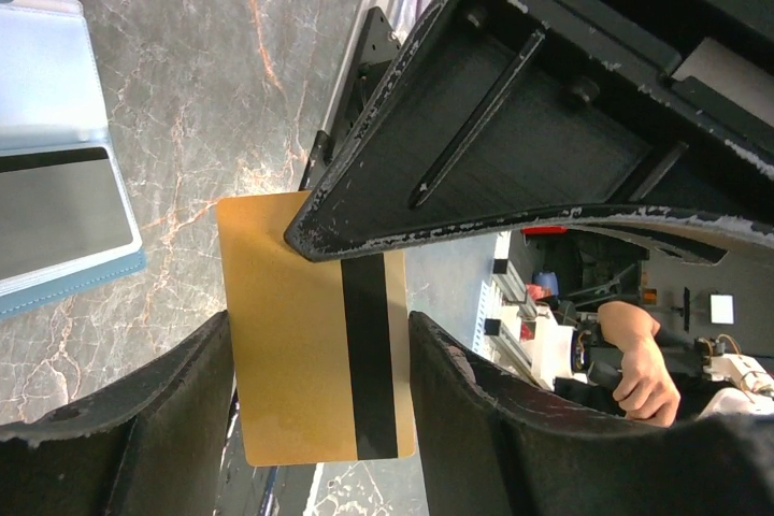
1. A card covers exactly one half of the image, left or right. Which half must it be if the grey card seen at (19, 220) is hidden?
left
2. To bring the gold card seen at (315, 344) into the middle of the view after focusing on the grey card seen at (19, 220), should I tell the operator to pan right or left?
right
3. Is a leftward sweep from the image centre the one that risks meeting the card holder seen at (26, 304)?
yes
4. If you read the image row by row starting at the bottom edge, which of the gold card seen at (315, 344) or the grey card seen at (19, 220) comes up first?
the gold card
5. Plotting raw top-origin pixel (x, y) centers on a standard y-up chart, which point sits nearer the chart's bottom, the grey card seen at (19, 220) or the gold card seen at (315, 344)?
the grey card
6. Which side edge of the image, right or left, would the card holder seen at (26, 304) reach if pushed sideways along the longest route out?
right
